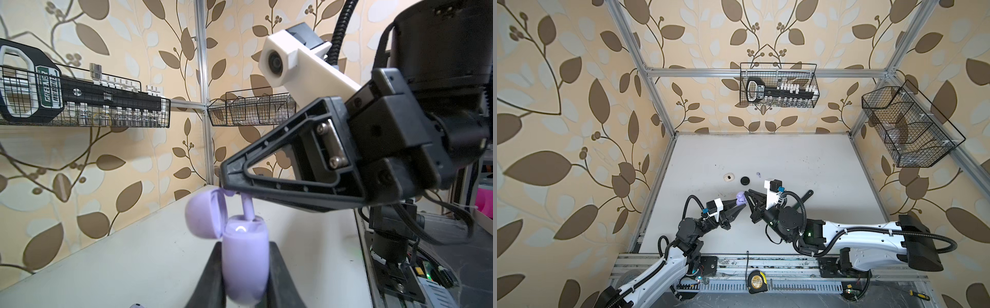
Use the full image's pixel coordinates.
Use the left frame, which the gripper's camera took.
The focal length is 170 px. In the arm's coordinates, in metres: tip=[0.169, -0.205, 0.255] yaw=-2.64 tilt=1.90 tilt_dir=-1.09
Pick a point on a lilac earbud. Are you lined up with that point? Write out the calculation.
Lilac earbud: at (248, 209)
Spot straight below the gripper: (244, 253)
Offset right in the picture ~ 0.003 m
Offset up in the picture ~ -0.004 m
Picture right, in the arm's axes = (cos(yaw), sin(yaw)) = (cos(-2.64), sin(-2.64)) = (-0.877, -0.481)
Picture up, in the arm's axes = (-sin(yaw), cos(yaw)) = (0.481, -0.877)
Move = offset right * picture right + offset up * picture up = 0.003 * (-0.877, -0.481) + (-0.004) * (0.481, -0.877) = (-0.005, 0.002) m
Target = tip + move = (0.169, -0.205) + (-0.005, 0.002) = (0.164, -0.203) m
Distance to move = sqrt((-0.005)**2 + 0.002**2) = 0.005 m
Lined up (within 0.02 m)? 0.005 < 0.02, so yes
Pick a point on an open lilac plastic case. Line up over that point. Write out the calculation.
Open lilac plastic case: at (244, 269)
Spot straight below the gripper: (244, 253)
Offset right in the picture ~ 0.001 m
Offset up in the picture ~ -0.028 m
Picture right, in the arm's axes = (cos(yaw), sin(yaw)) = (cos(-2.64), sin(-2.64)) = (-0.877, -0.481)
Picture up, in the arm's axes = (-sin(yaw), cos(yaw)) = (0.481, -0.877)
Move = offset right * picture right + offset up * picture up = 0.001 * (-0.877, -0.481) + (-0.028) * (0.481, -0.877) = (-0.014, 0.024) m
Target = tip + move = (0.169, -0.205) + (-0.014, 0.024) = (0.155, -0.181) m
Distance to move = sqrt((-0.014)**2 + 0.024**2) = 0.028 m
Lined up before the move (within 0.02 m)? 0.028 >= 0.02, so no
